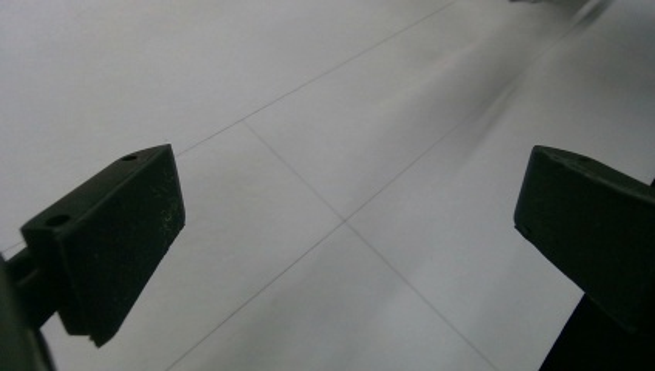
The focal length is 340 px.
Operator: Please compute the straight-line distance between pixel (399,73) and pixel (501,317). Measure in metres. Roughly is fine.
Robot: roughly 0.17 m
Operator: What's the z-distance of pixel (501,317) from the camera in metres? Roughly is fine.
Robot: roughly 0.16 m
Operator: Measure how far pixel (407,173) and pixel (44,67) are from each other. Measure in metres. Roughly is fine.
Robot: roughly 0.25 m
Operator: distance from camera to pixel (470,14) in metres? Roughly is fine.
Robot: roughly 0.30 m
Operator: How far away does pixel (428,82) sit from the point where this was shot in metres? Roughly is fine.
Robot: roughly 0.24 m
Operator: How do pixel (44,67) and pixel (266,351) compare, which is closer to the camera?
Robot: pixel (266,351)
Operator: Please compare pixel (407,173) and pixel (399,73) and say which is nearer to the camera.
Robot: pixel (407,173)
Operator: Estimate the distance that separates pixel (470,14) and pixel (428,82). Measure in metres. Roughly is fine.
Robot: roughly 0.11 m
